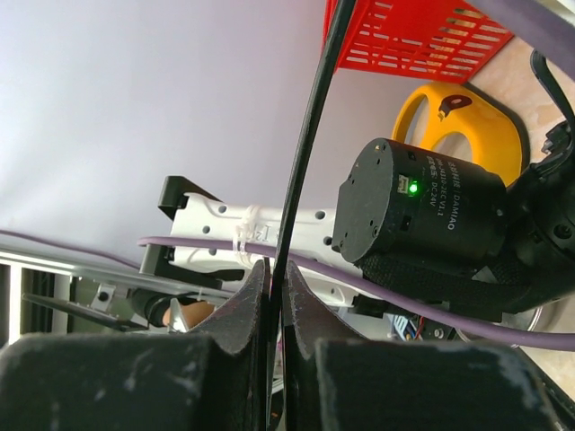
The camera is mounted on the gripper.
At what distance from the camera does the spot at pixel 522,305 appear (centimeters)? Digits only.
16.9
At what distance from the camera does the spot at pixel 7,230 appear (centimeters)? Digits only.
78.6
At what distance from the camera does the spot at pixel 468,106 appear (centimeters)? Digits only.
50.6
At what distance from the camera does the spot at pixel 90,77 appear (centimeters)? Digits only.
68.6
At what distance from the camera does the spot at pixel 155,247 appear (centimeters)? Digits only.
29.7
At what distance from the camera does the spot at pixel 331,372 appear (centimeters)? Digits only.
3.3
